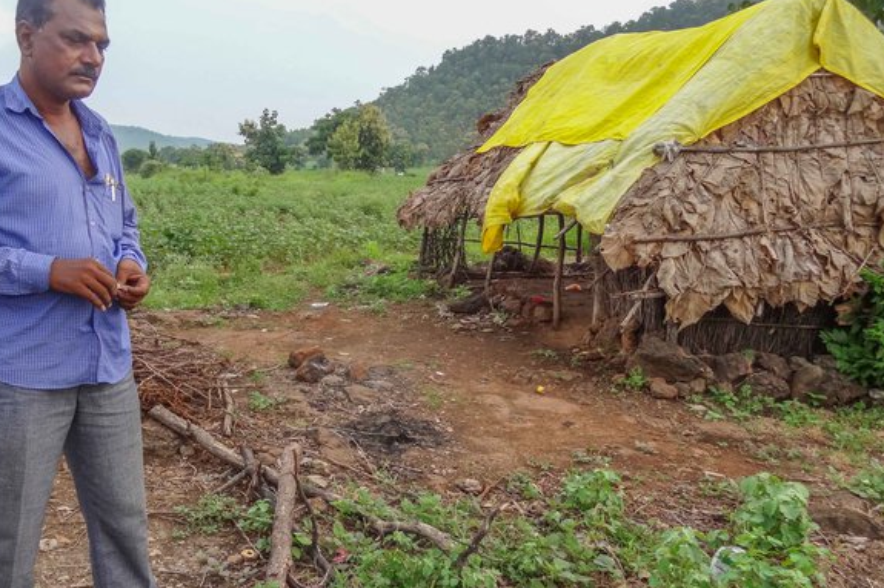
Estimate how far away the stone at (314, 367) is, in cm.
605.1
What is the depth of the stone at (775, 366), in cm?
597.9
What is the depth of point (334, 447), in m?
4.46
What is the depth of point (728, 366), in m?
5.90
